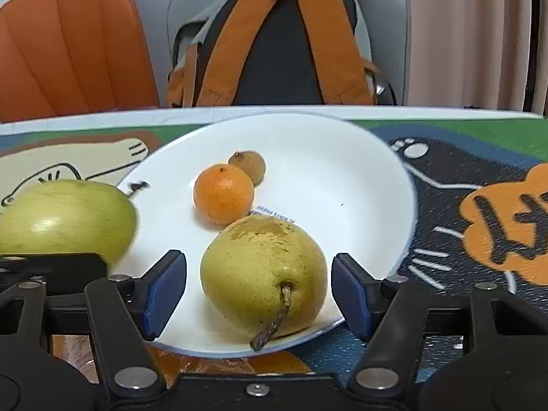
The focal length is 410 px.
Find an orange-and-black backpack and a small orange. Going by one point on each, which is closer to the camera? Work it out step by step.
Orange-and-black backpack: at (277, 42), depth ≈ 62.4 cm
Small orange: at (222, 188), depth ≈ 27.2 cm
Comparison: 27.2 < 62.4
Answer: small orange
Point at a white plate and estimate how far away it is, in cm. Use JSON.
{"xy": [332, 178], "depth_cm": 29.0}
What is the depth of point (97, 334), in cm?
6.8
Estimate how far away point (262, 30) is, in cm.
64.0
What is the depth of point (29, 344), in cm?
6.0
